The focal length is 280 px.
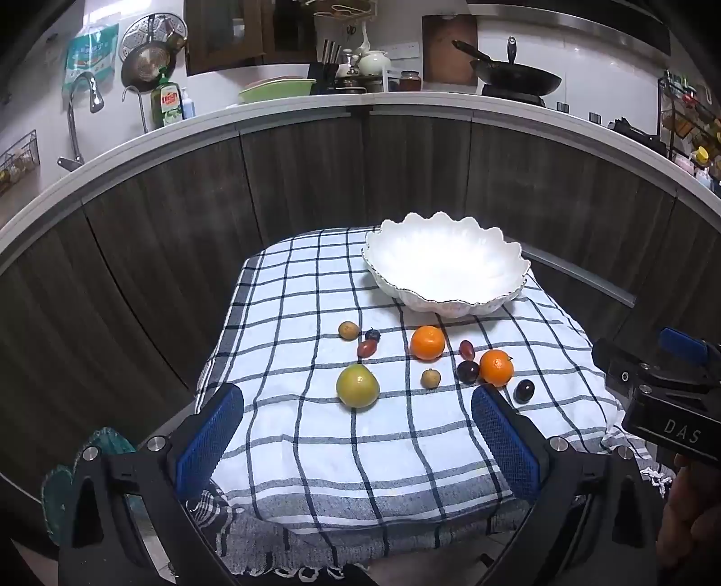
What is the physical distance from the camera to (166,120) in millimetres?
624

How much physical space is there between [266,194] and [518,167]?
25.97 inches

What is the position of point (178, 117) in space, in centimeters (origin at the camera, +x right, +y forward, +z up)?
(-63.4, 65.7, 67.1)

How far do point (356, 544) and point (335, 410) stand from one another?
160 mm

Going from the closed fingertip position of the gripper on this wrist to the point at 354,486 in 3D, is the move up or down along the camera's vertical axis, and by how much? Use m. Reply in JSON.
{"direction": "down", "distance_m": 0.137}

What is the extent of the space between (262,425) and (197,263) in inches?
18.88

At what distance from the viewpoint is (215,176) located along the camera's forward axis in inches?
20.79

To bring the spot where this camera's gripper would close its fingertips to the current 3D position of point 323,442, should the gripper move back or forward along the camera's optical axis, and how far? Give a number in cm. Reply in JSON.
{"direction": "forward", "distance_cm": 13.4}

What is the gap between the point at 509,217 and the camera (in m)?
0.65

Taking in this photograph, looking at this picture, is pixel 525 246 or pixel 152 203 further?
pixel 525 246

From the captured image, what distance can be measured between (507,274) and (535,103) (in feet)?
2.08

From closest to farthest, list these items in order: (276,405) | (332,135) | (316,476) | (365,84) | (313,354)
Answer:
(316,476), (276,405), (313,354), (332,135), (365,84)

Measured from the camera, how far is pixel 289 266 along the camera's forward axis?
1.733ft

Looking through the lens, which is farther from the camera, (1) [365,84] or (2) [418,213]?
(1) [365,84]

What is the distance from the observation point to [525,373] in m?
0.31

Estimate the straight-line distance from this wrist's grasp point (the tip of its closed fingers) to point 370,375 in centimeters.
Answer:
16.1

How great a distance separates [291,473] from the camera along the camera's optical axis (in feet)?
0.77

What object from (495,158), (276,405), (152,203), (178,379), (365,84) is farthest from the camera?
(365,84)

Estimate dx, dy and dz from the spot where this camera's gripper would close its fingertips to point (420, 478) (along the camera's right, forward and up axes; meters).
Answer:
(0.062, 0.096, -0.132)

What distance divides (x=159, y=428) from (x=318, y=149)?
0.98 metres

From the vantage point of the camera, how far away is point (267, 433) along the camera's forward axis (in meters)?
0.27

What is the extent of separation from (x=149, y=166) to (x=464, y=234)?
66.8cm

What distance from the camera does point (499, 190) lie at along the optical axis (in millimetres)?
630

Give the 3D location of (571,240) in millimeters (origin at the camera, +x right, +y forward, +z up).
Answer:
(560, 550, 172)

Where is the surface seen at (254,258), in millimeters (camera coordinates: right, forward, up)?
(-218, 557, 102)

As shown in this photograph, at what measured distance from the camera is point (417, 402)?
11.67 inches

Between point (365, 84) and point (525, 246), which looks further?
point (365, 84)
